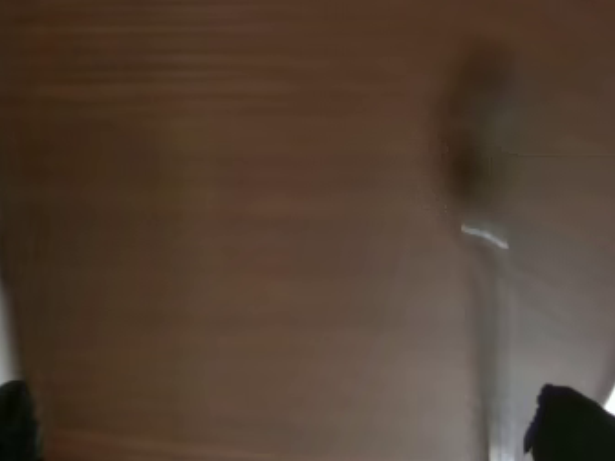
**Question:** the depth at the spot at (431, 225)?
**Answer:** The depth is 0.224 meters.

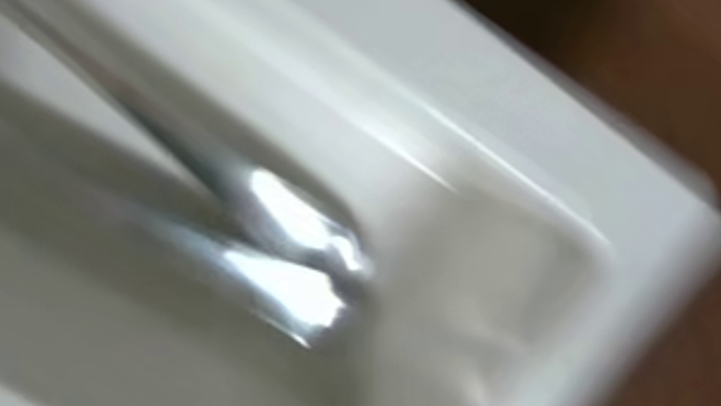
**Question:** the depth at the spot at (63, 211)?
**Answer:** The depth is 0.196 meters.

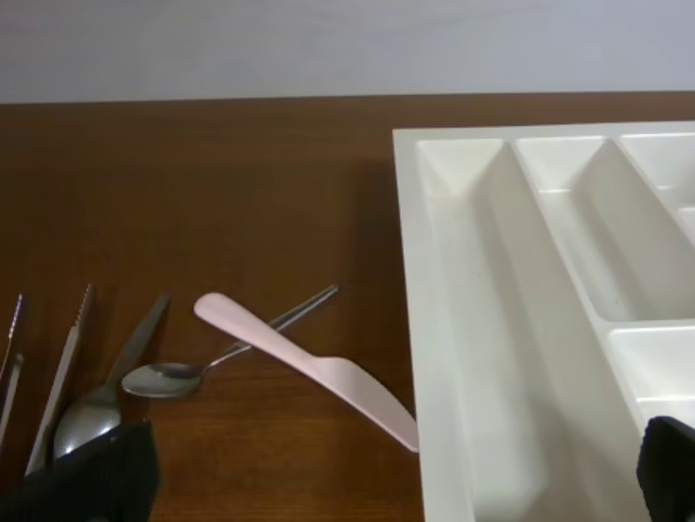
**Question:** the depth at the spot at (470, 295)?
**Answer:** The depth is 0.338 meters.

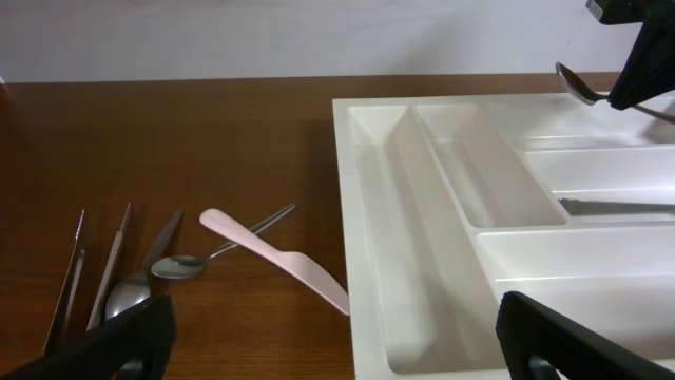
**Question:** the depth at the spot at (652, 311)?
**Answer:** The depth is 0.254 meters.

